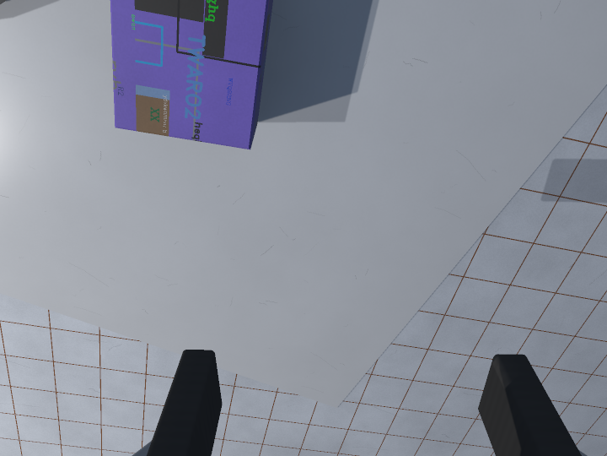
Q: please estimate depth for the box @ (190, 67)
A: About 15.7 cm.
Q: Point (293, 297) is how far from the camera?
A: About 25.9 cm.
Q: From the camera, how far is point (295, 142)?
A: About 21.2 cm.
